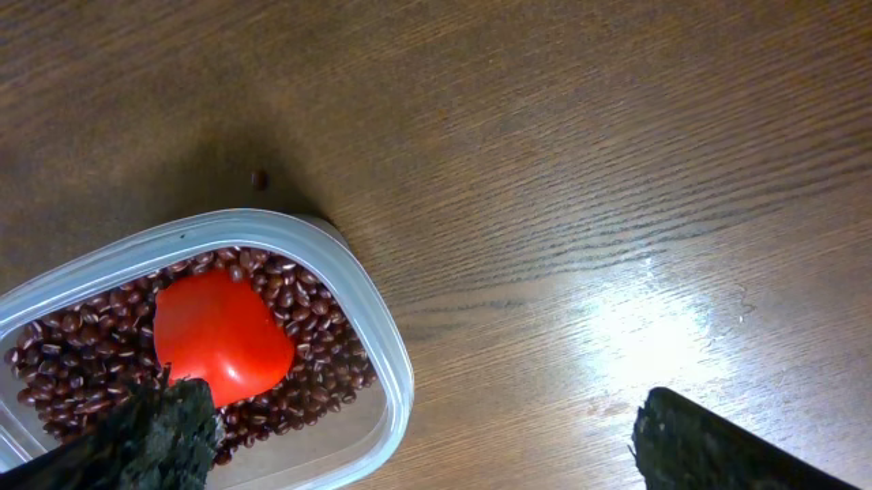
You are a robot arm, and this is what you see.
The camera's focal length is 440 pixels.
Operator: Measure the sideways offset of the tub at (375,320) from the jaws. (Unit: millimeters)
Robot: Left: 20 mm
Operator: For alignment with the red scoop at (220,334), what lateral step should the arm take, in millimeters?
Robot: Left: 82 mm
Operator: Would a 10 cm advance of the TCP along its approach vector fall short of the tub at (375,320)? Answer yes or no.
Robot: No
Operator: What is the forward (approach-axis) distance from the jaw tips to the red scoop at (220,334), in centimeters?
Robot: ~6.7 cm
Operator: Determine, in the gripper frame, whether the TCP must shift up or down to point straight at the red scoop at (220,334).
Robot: Down
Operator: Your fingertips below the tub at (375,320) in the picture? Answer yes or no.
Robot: Yes
